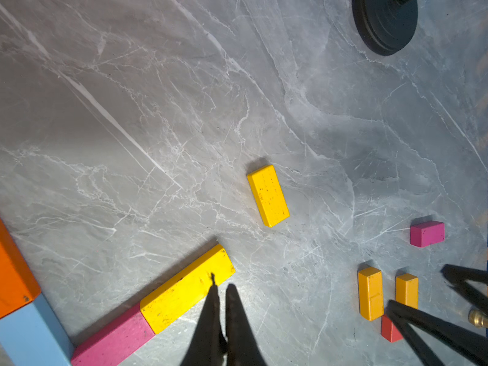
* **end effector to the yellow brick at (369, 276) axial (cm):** 13.2
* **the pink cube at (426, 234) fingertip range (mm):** 392
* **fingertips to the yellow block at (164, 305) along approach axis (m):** 0.059
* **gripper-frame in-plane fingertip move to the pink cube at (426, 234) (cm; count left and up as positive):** -31.9, -12.9
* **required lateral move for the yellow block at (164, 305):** left
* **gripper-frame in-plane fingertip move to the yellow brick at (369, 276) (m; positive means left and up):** -0.199, -0.149
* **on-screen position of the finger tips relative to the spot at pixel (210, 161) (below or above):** below
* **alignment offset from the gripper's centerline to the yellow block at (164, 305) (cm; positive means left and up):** 5.6, -9.6
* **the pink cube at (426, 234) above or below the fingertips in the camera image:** above
